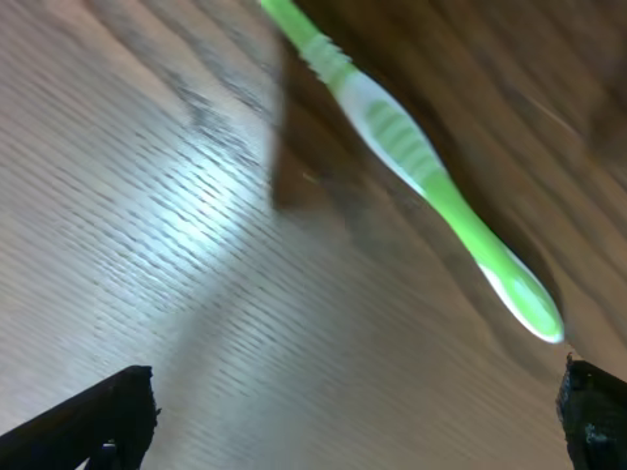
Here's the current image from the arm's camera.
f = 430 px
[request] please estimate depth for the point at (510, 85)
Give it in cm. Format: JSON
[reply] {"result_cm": 11.8}
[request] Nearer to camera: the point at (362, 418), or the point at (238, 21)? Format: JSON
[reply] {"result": "point at (238, 21)"}
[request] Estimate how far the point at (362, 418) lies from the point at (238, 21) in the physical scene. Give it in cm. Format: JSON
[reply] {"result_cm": 16.0}
